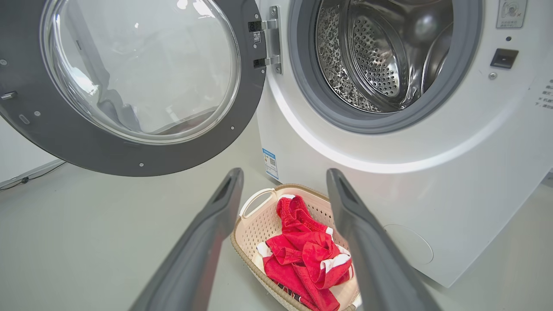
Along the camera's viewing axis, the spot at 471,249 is 14 inches out.
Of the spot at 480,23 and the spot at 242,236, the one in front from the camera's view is the spot at 480,23.
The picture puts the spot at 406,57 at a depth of 23 inches.
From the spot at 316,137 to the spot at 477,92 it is 12 inches.
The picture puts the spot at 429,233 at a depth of 15 inches.
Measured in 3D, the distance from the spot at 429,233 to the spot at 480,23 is 13 inches.
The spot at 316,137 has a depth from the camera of 20 inches.
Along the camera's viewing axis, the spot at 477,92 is 10 inches out.
